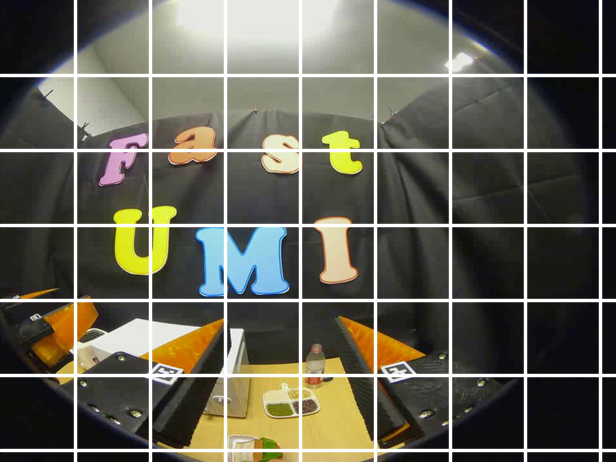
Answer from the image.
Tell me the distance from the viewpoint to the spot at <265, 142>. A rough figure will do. 81cm.
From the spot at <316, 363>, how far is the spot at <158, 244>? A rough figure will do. 73cm.
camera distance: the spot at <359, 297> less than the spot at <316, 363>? Nope.
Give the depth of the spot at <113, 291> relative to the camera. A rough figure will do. 51cm.
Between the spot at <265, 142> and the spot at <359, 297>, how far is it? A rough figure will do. 86cm.
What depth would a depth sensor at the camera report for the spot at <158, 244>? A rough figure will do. 62cm.
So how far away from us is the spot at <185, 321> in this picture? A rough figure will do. 61cm.
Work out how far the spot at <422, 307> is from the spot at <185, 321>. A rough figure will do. 98cm.
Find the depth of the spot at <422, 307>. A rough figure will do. 73cm.
